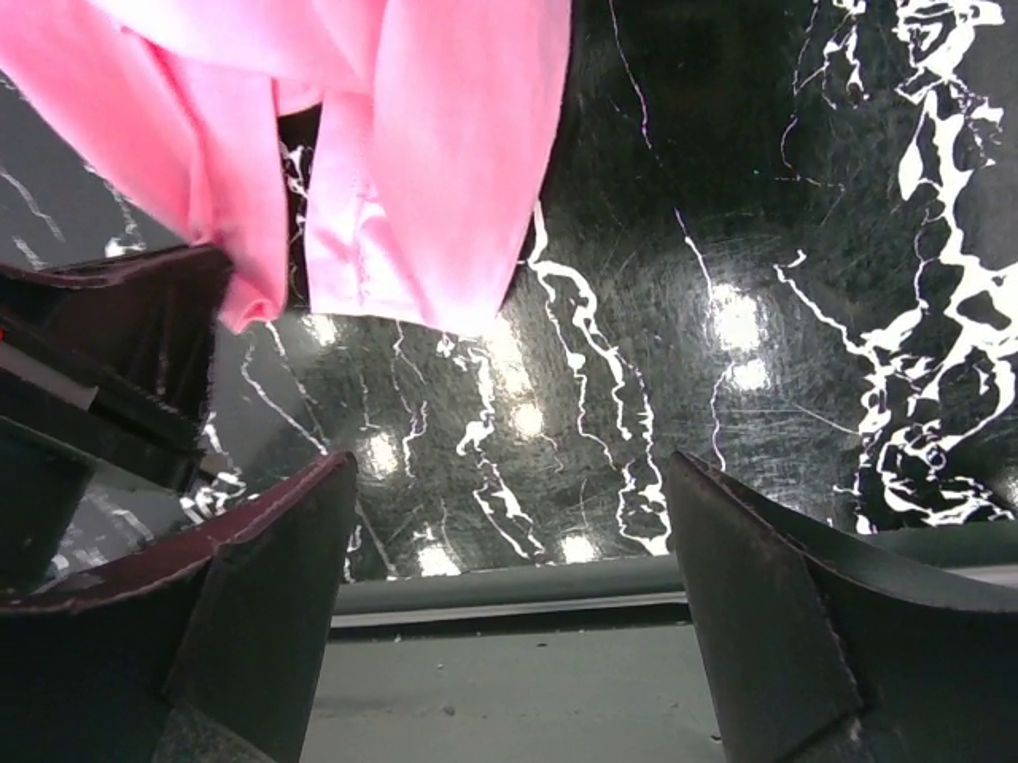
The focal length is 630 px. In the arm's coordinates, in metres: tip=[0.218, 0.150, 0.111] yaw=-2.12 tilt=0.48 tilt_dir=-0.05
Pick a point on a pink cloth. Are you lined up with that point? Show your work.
Pink cloth: at (167, 91)
Going straight down, the gripper lands at: (574, 325)
Error right in the picture ~ -0.144 m
Error up in the picture ~ 0.083 m
Picture right, in the arm's axes = (cos(yaw), sin(yaw)) = (cos(-2.12), sin(-2.12)) = (-0.522, -0.853)
Picture up, in the arm's axes = (-sin(yaw), cos(yaw)) = (0.853, -0.522)
Move = error right * picture right + error up * picture up = -0.144 * (-0.522, -0.853) + 0.083 * (0.853, -0.522) = (0.146, 0.080) m
Target = tip + move = (0.218, 0.150) + (0.146, 0.080) = (0.364, 0.230) m
Length of the move = sqrt(0.146**2 + 0.080**2) = 0.166 m
Lined up (within 0.02 m)? 0.166 >= 0.02, so no
